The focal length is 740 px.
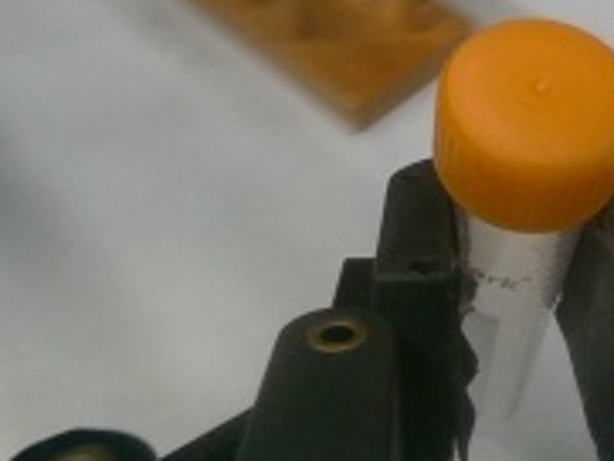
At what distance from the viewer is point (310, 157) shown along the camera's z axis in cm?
27.2

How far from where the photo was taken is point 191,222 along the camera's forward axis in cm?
26.1

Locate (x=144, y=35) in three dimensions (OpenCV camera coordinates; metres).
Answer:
(-0.066, -0.082, 0.319)

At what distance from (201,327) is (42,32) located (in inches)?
6.43

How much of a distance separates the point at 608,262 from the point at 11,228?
0.230m

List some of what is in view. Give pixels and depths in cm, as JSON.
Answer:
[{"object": "orange cap", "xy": [537, 127], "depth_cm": 7.0}]

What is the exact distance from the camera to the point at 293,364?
2.73 inches

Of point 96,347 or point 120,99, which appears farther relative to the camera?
point 120,99

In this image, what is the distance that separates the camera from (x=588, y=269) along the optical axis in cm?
8.4

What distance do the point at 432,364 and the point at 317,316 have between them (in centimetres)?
1.3

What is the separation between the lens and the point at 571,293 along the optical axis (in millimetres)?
92

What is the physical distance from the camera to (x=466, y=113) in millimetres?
72

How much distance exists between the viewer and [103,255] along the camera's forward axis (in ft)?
0.844

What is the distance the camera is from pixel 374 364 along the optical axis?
0.224 feet

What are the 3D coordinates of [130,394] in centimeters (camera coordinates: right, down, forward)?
(-4.9, 4.7, 22.7)

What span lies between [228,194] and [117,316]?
0.179 ft

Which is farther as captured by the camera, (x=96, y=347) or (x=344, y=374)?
(x=96, y=347)

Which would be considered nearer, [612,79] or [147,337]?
[612,79]
